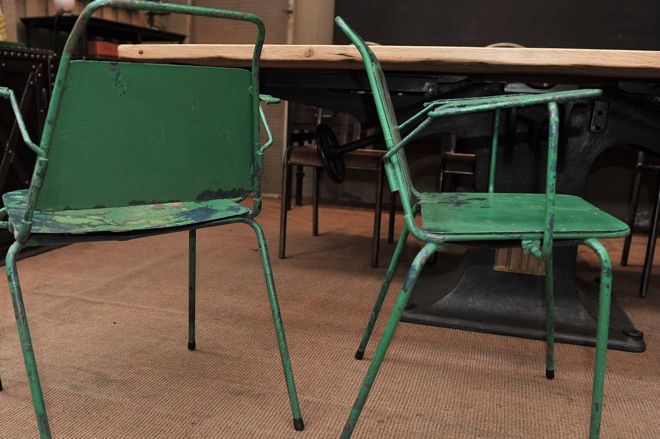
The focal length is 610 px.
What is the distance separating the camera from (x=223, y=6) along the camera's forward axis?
4220 millimetres

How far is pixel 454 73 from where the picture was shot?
1.82m

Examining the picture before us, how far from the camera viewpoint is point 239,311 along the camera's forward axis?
1.86m

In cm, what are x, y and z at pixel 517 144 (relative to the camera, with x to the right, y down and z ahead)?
(55, -22, 183)

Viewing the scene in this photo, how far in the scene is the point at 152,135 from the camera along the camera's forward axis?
38.2 inches

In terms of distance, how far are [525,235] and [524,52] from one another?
0.66 metres

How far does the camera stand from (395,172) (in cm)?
99

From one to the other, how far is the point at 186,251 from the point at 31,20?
143cm

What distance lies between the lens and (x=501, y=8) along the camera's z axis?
367 centimetres

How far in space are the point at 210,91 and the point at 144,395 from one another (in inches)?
27.6

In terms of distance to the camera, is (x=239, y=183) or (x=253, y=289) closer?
(x=239, y=183)

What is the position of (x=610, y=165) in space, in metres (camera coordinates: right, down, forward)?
(1.63, -0.31, 3.61)

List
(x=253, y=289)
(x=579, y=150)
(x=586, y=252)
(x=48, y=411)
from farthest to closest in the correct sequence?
(x=586, y=252) → (x=253, y=289) → (x=579, y=150) → (x=48, y=411)

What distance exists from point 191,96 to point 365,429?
0.72 metres

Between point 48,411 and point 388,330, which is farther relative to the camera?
point 48,411

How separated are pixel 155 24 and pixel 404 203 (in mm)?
3558

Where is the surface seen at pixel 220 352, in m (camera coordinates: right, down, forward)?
(-0.29, 0.35, 1.55)

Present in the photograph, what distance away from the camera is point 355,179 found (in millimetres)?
4130

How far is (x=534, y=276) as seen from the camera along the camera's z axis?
1.83 metres

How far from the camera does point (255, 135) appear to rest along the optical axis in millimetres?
1117

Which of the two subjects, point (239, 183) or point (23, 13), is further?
point (23, 13)

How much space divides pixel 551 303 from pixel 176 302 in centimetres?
113

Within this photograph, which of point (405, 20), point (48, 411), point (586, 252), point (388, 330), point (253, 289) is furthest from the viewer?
point (405, 20)
